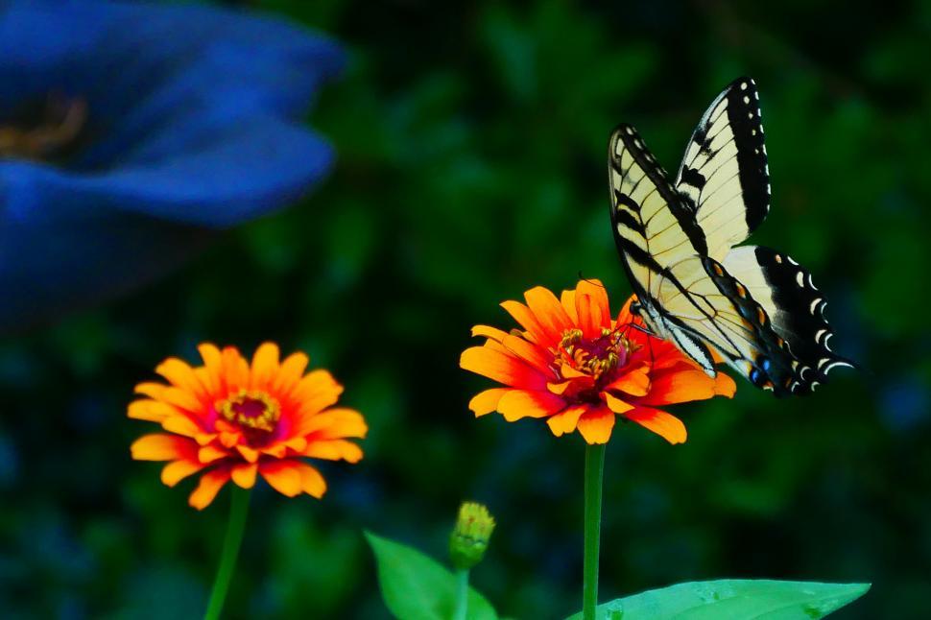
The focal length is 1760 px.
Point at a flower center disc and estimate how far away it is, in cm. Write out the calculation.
Position in the image: (592, 351)
Edge pixels: (555, 353), (629, 351)
Span in the image = sqrt((629 - 555)^2 + (353 - 351)^2) = 74 px
Real span: about 1.8 cm
Depth = focal length * real span / span in the image = 1760 * 1.8 / 74 = 42.8 cm
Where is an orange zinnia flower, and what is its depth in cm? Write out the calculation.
Position in the image: (584, 367)
Edge pixels: (464, 351), (732, 393)
Span in the image = sqrt((732 - 464)^2 + (393 - 351)^2) = 271 px
Real span: about 6.5 cm
Depth = focal length * real span / span in the image = 1760 * 6.5 / 271 = 42.2 cm
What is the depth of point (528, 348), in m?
0.421
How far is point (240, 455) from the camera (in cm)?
41.9
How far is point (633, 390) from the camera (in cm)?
40.8
